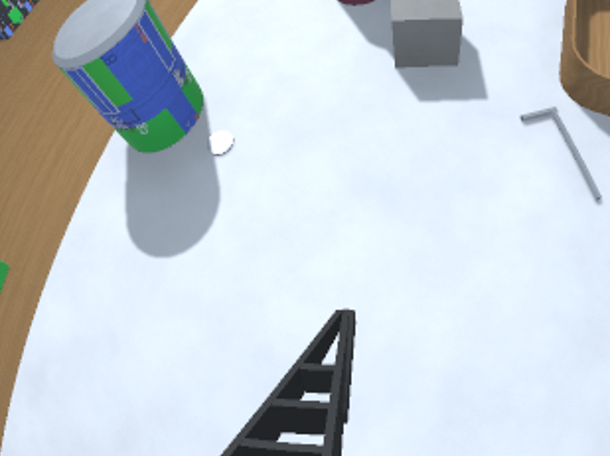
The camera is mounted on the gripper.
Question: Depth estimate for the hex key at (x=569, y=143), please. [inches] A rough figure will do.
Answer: Approx. 9 inches

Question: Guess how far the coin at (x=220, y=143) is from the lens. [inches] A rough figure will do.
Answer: Approx. 12 inches

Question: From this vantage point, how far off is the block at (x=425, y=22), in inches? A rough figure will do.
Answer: Approx. 10 inches

